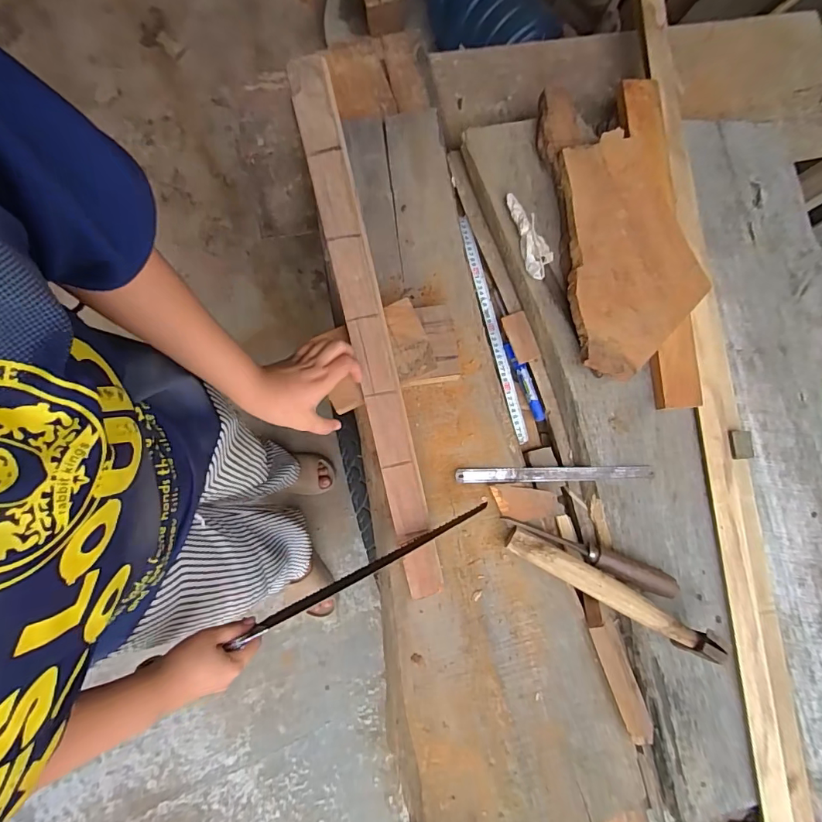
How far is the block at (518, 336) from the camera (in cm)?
70.5
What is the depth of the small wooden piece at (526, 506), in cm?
65.6
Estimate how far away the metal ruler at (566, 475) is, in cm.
67.3
